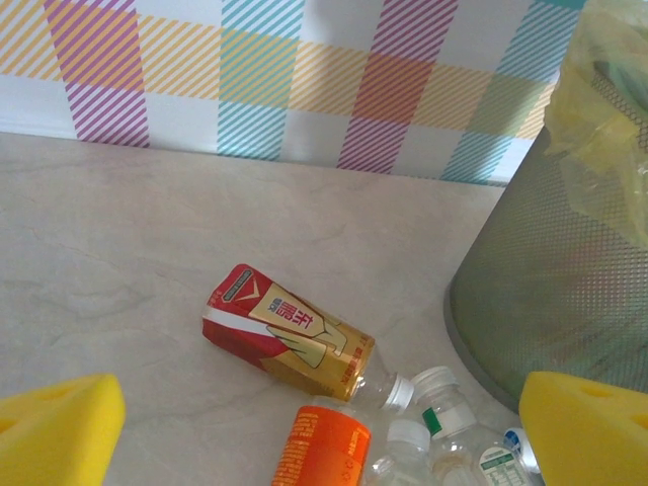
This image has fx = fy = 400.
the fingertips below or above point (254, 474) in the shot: above
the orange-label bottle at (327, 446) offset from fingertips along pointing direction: 11 cm
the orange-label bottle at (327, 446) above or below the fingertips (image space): below
